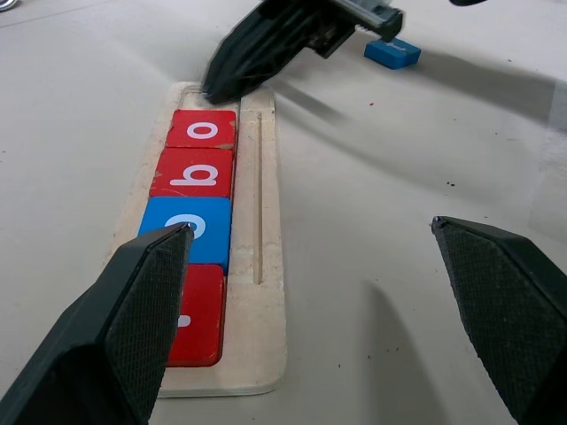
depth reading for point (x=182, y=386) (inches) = 3.9
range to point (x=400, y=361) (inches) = 4.3
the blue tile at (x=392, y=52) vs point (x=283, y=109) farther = blue tile at (x=392, y=52)
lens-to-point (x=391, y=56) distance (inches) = 9.7
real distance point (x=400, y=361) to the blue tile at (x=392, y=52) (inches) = 8.6
